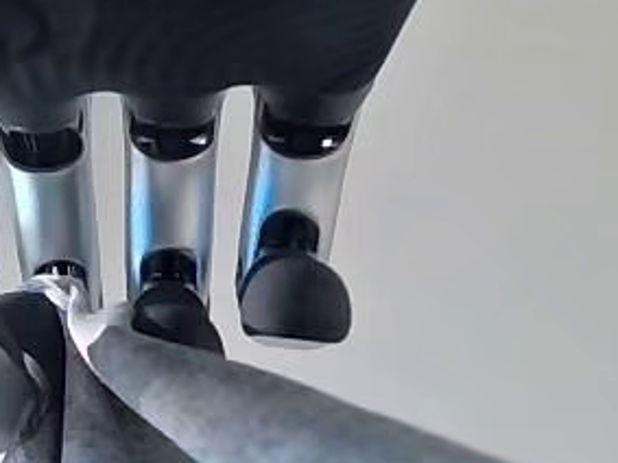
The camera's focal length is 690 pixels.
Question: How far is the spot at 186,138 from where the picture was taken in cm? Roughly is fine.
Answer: around 13 cm

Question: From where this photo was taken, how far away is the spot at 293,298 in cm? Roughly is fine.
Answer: around 13 cm

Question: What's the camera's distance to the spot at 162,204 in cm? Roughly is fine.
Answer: around 14 cm

